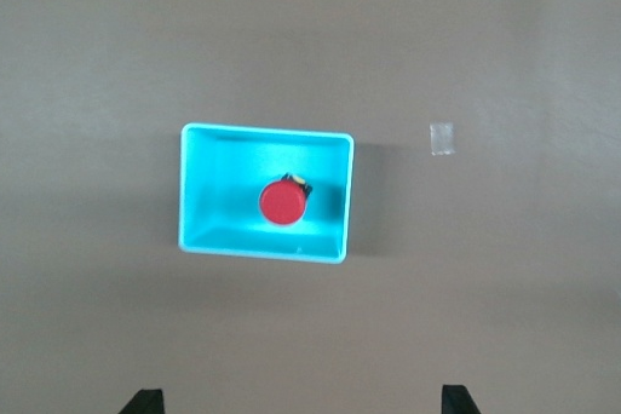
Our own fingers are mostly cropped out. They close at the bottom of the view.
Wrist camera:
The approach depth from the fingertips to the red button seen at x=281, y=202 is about 23 cm.
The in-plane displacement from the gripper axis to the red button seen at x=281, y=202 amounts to 3 cm left and 6 cm up.
